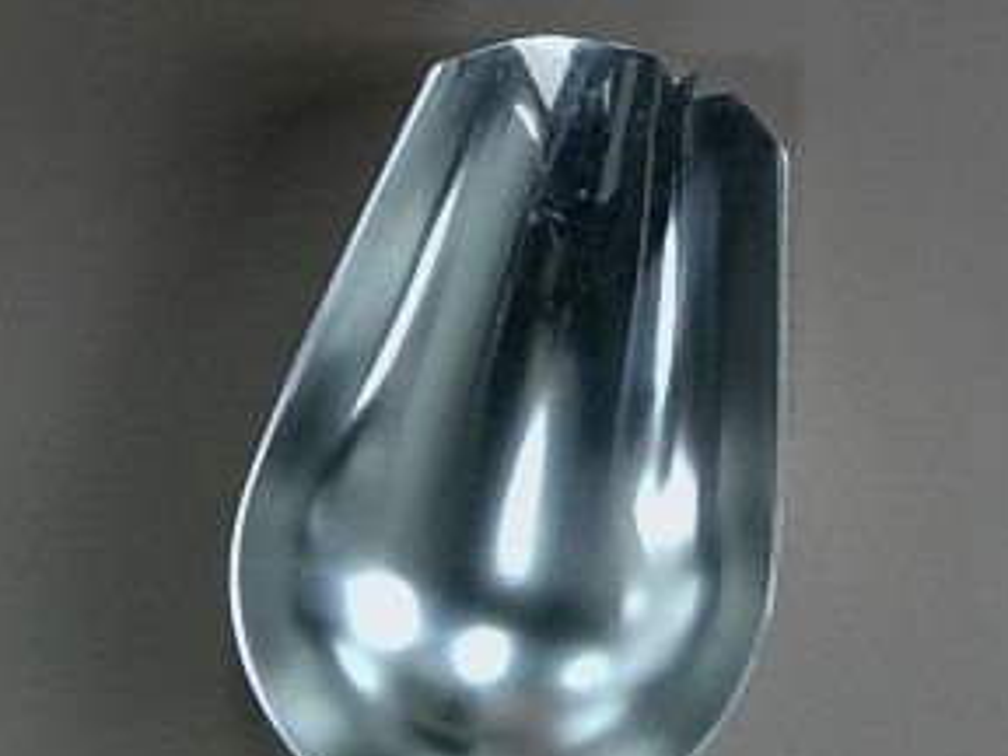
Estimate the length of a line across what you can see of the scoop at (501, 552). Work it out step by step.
Real span ≈ 9.6 cm
Endpoints: (256, 457), (755, 651)
Span in the image = √((755 − 256)² + (651 − 457)²) = 535 px
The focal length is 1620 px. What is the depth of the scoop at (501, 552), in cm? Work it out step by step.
Depth = focal length × real span / span in the image = 1620 × 9.6 / 535 = 29.1 cm
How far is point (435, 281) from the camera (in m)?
0.301
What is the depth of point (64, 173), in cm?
32.2
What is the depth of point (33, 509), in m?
0.327
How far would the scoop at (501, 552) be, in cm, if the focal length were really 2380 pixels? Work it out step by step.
Depth = focal length × real span / span in the image = 2380 × 9.6 / 535 = 42.7 cm
